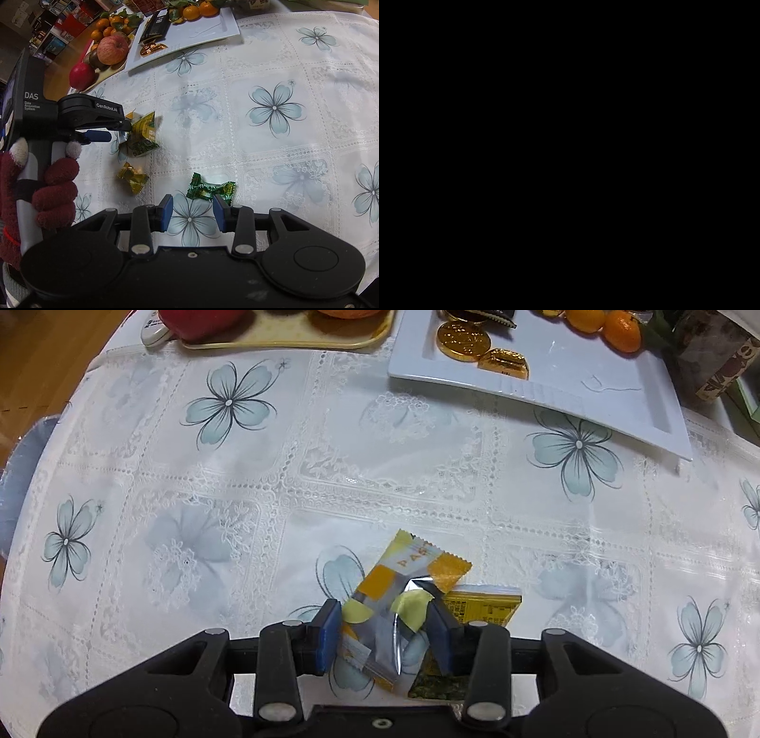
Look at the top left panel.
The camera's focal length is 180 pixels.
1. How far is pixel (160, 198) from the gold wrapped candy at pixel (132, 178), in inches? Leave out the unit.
2.0
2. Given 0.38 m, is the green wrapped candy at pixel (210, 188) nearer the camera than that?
Yep.
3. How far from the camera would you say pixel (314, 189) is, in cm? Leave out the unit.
16.8
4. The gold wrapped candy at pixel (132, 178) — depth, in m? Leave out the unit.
0.249
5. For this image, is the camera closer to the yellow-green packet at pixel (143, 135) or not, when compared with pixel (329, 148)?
Nope.
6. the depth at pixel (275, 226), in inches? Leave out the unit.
2.8
